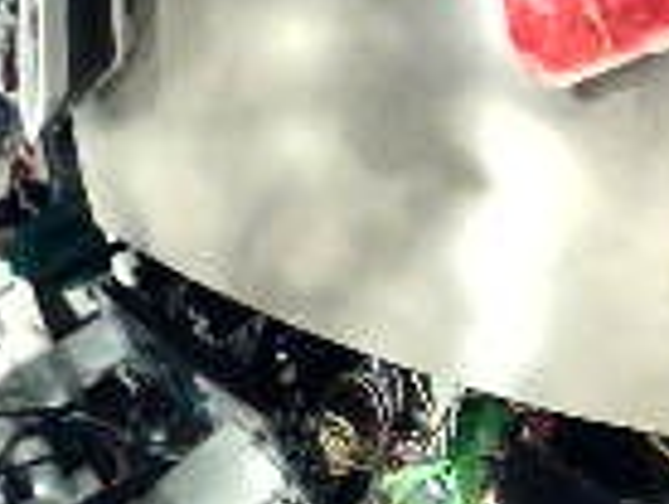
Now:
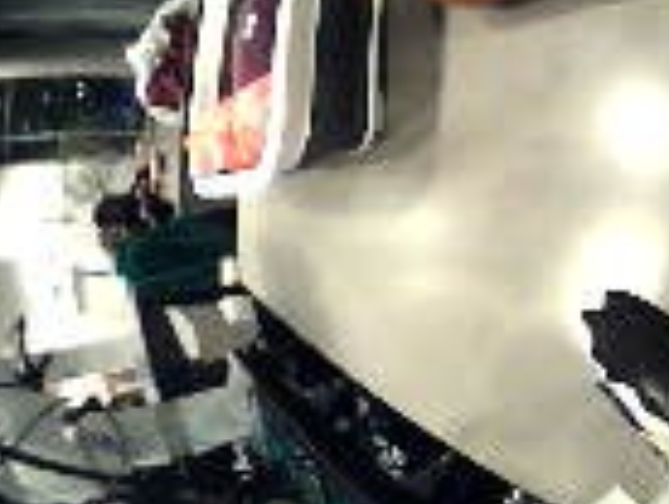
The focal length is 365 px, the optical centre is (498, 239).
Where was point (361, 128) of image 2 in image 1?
[111, 47]
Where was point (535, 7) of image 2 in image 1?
out of view
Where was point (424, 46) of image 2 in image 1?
out of view
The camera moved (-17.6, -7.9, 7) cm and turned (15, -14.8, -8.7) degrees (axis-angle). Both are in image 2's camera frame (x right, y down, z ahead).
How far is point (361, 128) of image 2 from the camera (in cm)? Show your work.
Match in image 1: (111, 47)
Lens distortion: too large to triangulate
Depth ≈ 29.0 cm
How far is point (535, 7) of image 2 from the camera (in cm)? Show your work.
Match in image 1: out of view, so can't triangulate
Depth ≈ 22.8 cm
